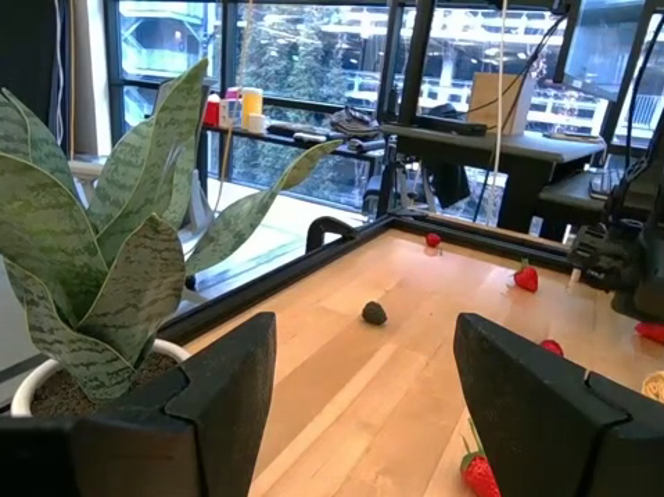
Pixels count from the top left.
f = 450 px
- Distance, please: fingertips to the potted spiky plant. In centimeters, please.
- The fingertips are 13.3 cm from the potted spiky plant.
